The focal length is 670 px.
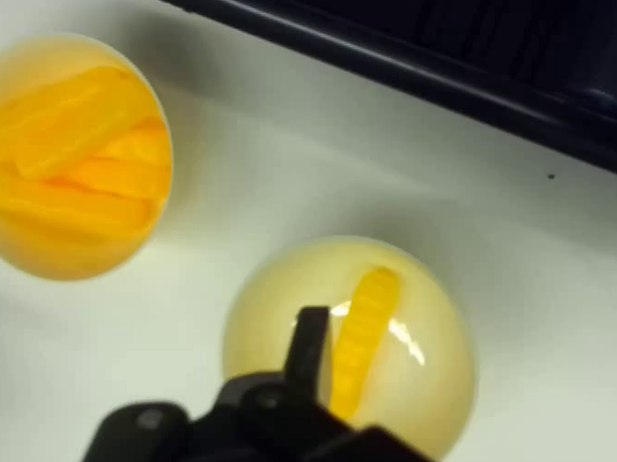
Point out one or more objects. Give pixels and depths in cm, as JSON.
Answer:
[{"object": "fuller cup", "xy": [28, 75], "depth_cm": 24.6}, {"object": "single yellow stick", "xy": [368, 314], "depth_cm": 21.7}, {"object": "black tray", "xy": [377, 61], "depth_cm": 20.3}]

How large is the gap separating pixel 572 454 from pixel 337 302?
0.330 ft

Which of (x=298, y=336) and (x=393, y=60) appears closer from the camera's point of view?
(x=298, y=336)

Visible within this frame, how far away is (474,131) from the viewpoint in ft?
0.754

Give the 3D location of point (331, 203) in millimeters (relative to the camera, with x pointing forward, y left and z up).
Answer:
(247, -9, 10)

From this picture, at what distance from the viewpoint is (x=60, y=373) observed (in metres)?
0.288

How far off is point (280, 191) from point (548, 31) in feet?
0.355

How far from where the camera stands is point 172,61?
0.259m

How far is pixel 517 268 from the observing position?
231 mm

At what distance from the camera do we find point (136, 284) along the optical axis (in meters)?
0.273

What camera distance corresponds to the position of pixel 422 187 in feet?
0.778

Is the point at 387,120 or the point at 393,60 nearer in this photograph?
the point at 393,60

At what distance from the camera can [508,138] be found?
0.227 meters

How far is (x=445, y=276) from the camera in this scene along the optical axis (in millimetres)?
238

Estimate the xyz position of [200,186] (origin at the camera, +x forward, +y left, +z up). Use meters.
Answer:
(0.261, 0.040, 0.017)

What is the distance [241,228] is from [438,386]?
94mm

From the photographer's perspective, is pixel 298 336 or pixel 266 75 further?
pixel 266 75

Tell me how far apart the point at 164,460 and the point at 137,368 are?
0.185 metres
